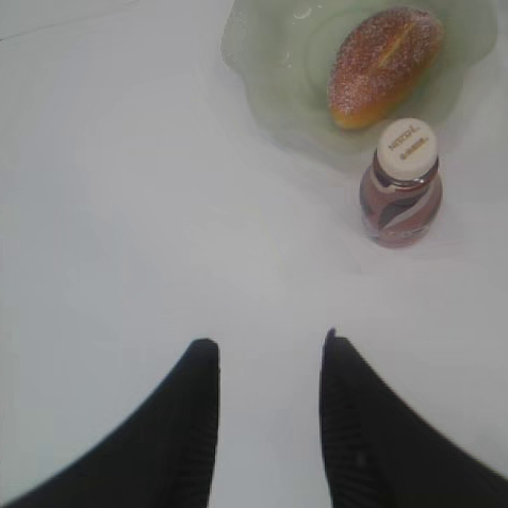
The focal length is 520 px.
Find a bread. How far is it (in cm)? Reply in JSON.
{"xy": [388, 52], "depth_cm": 40.6}
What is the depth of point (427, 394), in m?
0.41
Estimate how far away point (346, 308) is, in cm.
43.6
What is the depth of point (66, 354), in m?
0.48
